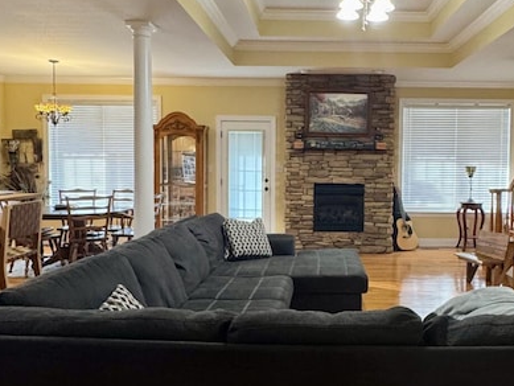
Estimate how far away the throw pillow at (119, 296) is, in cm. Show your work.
Edges: (99, 306), (145, 306)
Actual size ≈ 21.1 cm
Size in the image = 145 - 99 = 46 px
Focal length ≈ 500 px
Depth = focal length * actual size / size in the image = 500 * 21.1 / 46 = 229.3 cm
